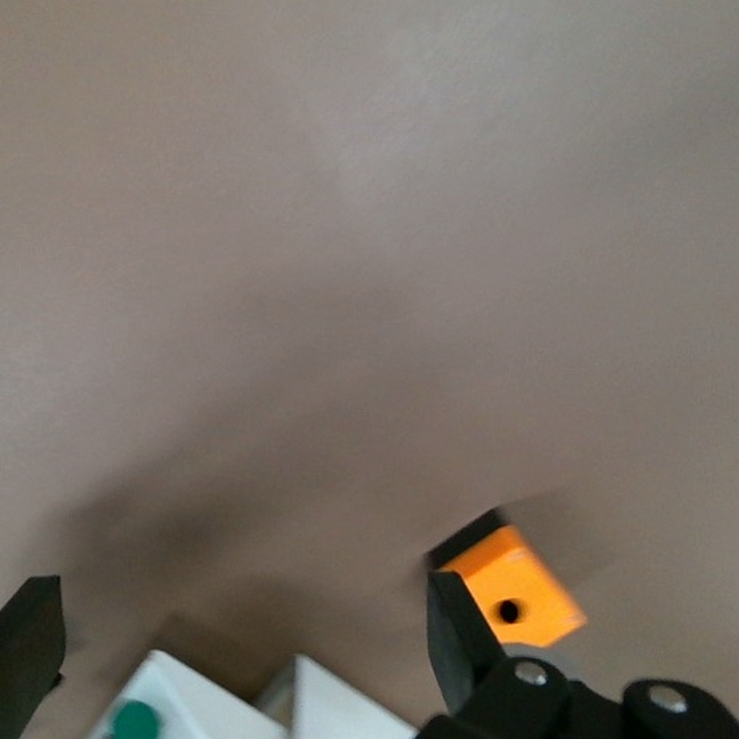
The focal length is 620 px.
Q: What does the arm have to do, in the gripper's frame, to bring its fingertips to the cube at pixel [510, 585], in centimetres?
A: right 17.4, then down 13.6, then forward 26.3
